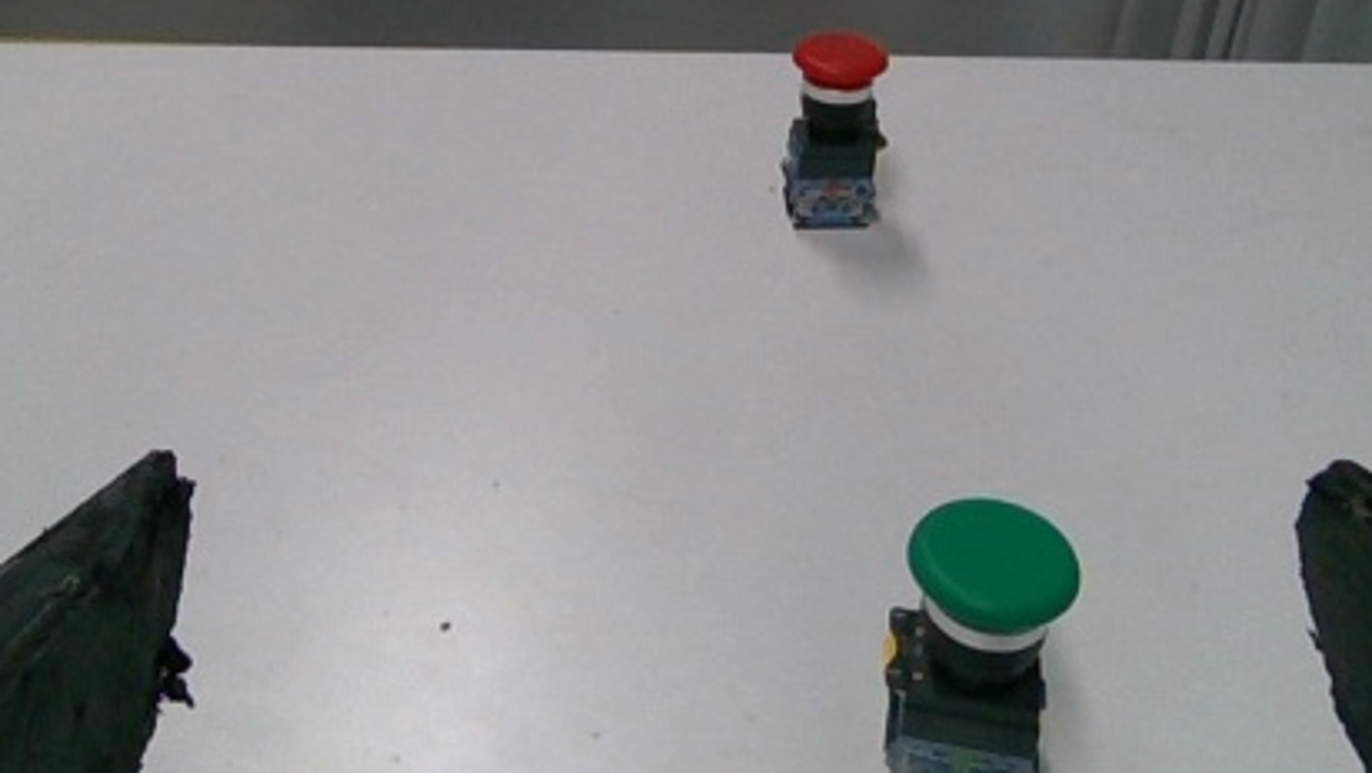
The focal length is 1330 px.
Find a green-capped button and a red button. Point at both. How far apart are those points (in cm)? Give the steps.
Green-capped button: at (997, 568), depth ≈ 28.4 cm
Red button: at (834, 58), depth ≈ 52.6 cm
Difference across the image ≈ 13.5 cm
Depth difference = 52.6 - 28.4 = 24.2 cm
Straight-line distance = √(difference across the image² + depth difference²) = √(13.5² + 24.2²) = 27.7 cm
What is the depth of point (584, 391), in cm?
46.5
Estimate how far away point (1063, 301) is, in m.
0.511
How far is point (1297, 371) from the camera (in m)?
0.475
